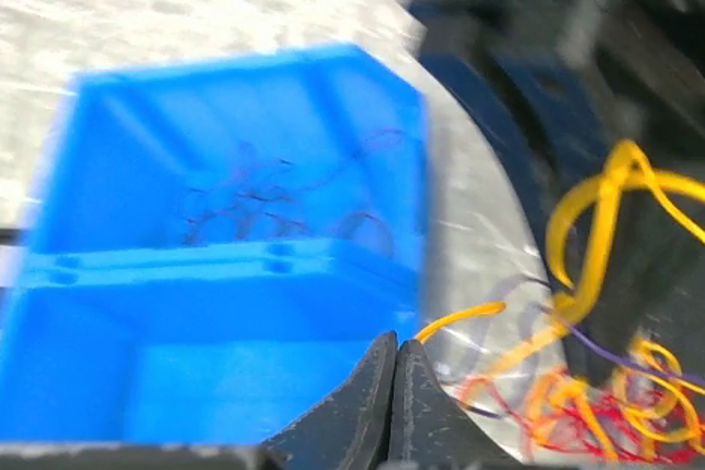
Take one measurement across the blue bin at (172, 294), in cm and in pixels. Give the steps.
Real span ≈ 24.2 cm
Opposite edges: (27, 245), (422, 245)
Span in pixels = 422 − 27 = 395 px
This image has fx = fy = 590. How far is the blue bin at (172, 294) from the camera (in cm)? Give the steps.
Distance = focal length × real span ÷ span in pixels = 590 × 24.2 ÷ 395 = 36.1 cm
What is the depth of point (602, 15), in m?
0.10
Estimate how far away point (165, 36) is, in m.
0.57
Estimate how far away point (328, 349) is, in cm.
41.3
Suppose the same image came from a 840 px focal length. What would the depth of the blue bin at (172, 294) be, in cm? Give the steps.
Distance = focal length × real span ÷ span in pixels = 840 × 24.2 ÷ 395 = 51.5 cm
